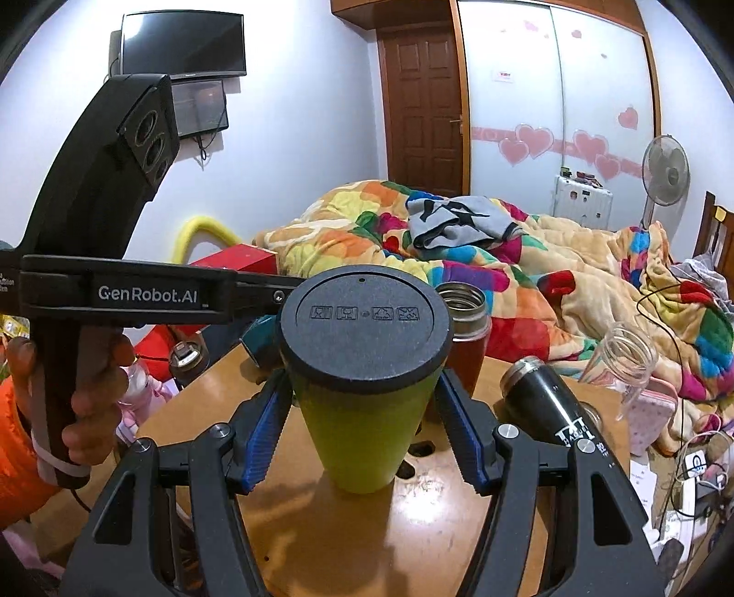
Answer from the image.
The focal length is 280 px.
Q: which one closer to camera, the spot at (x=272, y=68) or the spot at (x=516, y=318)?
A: spot at (x=516, y=318)
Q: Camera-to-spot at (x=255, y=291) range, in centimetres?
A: 10.5
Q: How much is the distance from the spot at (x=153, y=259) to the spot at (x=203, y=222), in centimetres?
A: 31.1
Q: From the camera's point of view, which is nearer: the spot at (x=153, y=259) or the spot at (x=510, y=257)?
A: spot at (x=510, y=257)
